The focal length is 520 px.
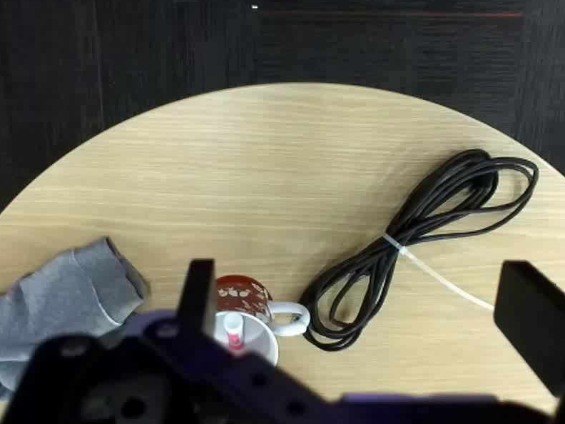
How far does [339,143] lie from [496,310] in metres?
0.412

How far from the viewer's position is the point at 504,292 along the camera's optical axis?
0.159 meters

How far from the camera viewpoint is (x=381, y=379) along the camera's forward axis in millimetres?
643

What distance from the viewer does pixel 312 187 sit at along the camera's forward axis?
57.3 centimetres

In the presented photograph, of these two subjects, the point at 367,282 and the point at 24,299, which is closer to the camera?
the point at 24,299

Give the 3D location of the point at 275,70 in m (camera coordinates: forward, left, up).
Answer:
(1.240, 0.019, 0.334)

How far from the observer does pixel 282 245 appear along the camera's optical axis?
59.1 centimetres

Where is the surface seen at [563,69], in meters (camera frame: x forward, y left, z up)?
(1.281, -0.662, 0.337)

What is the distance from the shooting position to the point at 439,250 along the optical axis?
60.1 centimetres

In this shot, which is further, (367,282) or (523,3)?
(523,3)

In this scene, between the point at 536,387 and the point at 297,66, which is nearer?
the point at 536,387

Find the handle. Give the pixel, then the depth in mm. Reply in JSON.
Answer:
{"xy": [302, 320], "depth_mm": 541}

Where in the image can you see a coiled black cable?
(404, 238)

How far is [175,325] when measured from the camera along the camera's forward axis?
0.381ft

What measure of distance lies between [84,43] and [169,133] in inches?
31.33

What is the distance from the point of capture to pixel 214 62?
4.026 feet

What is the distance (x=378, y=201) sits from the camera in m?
0.582

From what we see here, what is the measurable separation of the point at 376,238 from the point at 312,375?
0.187m

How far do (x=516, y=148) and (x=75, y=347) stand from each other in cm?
56.2
